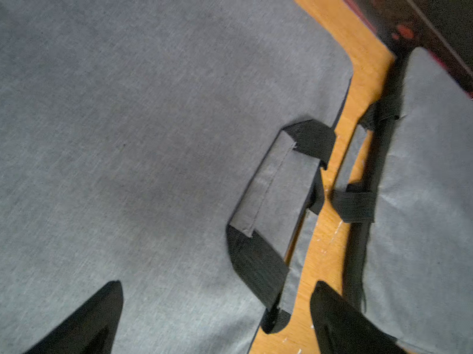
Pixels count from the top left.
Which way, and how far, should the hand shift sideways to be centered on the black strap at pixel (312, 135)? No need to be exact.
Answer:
The side-to-side move that centers the gripper on the black strap at pixel (312, 135) is 10 centimeters to the right.
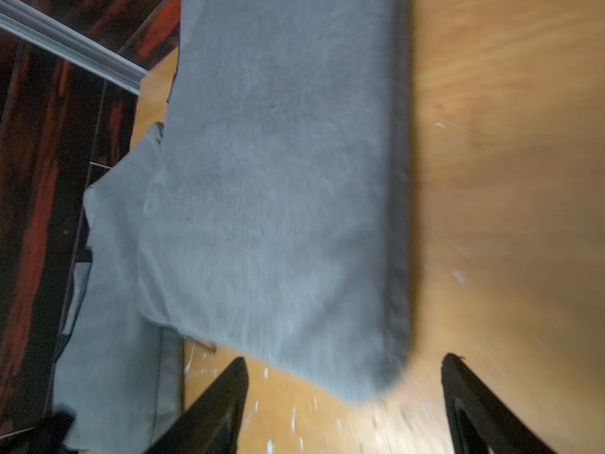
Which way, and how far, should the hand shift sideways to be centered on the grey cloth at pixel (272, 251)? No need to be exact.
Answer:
The side-to-side move that centers the gripper on the grey cloth at pixel (272, 251) is 4 centimeters to the left.
